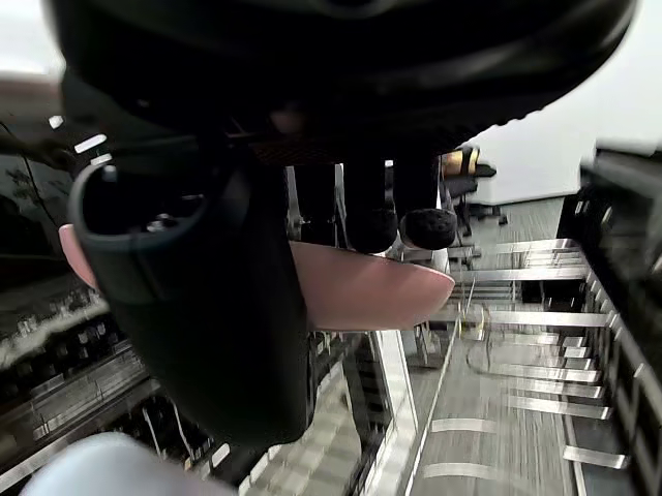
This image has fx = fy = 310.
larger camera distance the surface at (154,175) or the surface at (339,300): the surface at (339,300)
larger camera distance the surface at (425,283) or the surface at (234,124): the surface at (425,283)
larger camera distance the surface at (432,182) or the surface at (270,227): the surface at (432,182)
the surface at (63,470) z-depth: 21.4 cm
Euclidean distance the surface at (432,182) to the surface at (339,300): 5.4 cm
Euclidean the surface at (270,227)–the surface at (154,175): 2.1 cm
